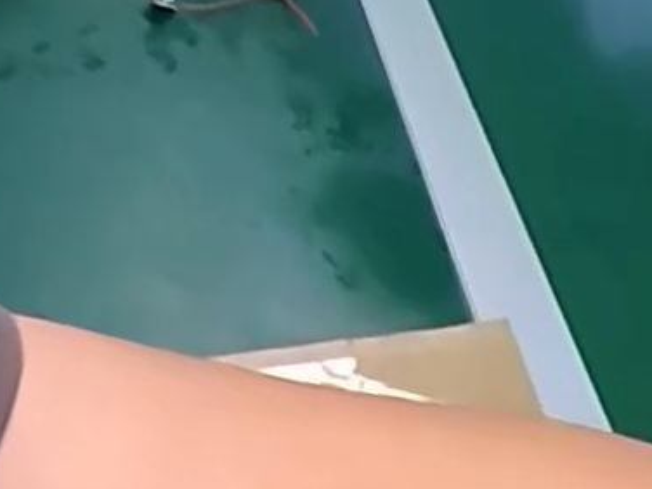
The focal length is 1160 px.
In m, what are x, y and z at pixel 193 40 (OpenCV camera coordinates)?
(-0.077, -0.120, 0.689)

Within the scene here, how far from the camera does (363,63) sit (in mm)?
655

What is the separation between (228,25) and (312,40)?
6.2 centimetres

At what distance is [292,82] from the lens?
2.158ft

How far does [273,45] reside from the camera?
2.266 ft

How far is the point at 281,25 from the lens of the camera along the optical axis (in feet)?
2.311

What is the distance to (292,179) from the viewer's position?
2.016 ft

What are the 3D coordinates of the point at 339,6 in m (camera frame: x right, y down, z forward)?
(0.008, -0.143, 0.697)

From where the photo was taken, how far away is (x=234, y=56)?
2.259 ft

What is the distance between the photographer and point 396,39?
0.702 m

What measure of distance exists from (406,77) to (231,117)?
0.108 metres

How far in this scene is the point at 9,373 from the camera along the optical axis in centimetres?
24.2

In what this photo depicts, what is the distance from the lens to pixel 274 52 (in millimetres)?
687

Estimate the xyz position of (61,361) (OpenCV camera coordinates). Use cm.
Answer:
(-5.7, 2.6, 25.9)
